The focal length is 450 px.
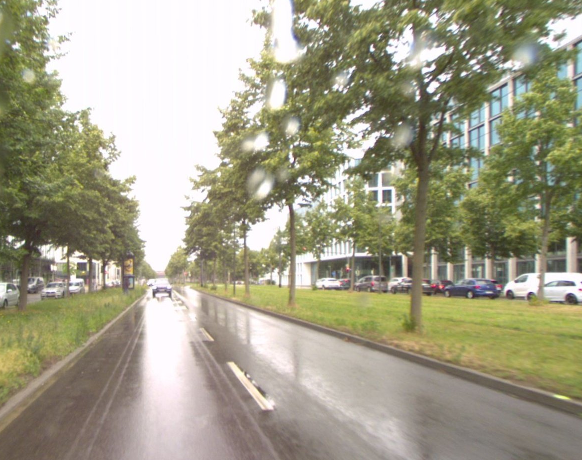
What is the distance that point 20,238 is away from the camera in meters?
16.3

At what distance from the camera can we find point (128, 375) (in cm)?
727

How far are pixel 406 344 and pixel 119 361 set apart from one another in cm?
557

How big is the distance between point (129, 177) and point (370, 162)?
12.0 meters

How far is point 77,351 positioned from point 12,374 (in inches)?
138

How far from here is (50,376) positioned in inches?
269

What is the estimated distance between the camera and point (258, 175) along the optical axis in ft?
67.5

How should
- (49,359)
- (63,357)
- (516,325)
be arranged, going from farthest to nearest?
(516,325) → (63,357) → (49,359)

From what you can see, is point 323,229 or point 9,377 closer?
point 9,377

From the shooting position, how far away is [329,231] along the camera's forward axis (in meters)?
52.1

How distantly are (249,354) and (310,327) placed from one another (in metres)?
4.50

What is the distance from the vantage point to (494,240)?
4628 centimetres

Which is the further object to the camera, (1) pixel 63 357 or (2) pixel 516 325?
(2) pixel 516 325

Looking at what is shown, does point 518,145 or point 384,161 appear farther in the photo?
point 518,145

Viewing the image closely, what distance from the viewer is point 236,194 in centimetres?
1955

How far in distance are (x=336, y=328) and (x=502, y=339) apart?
3.42 meters

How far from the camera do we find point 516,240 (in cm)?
4391

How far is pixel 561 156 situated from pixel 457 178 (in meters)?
11.6

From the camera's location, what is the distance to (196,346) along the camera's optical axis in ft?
32.7

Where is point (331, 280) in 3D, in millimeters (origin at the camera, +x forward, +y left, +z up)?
(53956, -3749, -5698)

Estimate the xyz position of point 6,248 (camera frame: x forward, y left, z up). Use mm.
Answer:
(14523, 10342, -536)

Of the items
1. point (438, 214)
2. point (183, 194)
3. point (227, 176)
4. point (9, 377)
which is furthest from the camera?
point (438, 214)

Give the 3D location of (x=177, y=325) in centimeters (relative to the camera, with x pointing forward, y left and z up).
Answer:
(1479, 389, -319)
